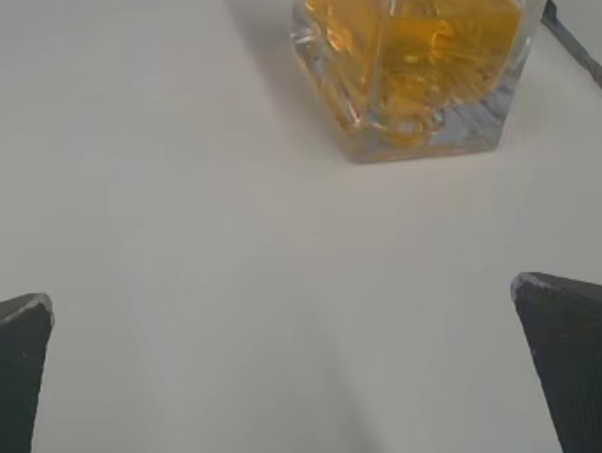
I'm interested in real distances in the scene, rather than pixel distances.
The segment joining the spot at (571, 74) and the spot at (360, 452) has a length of 18.7 centimeters.
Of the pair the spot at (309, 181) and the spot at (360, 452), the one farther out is the spot at (309, 181).
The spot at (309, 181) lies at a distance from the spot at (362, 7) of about 5.4 centimeters.
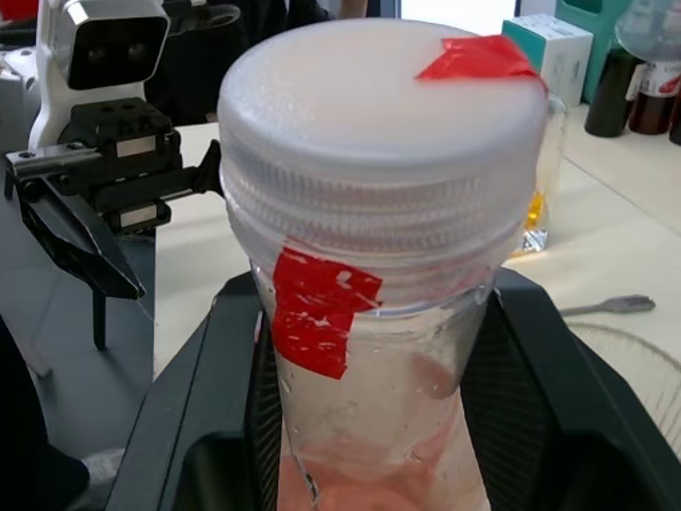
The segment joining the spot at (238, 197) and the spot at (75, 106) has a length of 20.7 centimeters.
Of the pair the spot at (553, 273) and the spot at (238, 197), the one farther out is the spot at (553, 273).
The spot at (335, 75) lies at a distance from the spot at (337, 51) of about 0.7 centimeters.
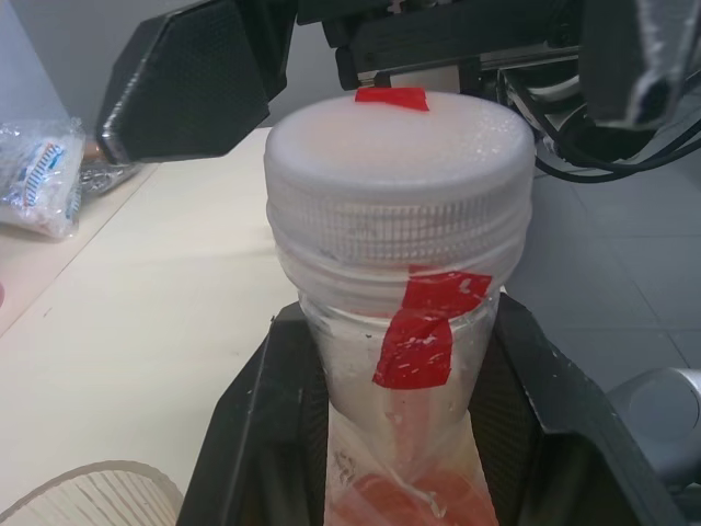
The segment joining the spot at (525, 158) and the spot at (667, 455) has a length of 37.1 centimeters.
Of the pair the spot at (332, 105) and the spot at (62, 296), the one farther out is the spot at (62, 296).
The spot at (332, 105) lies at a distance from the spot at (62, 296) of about 38.4 centimeters.
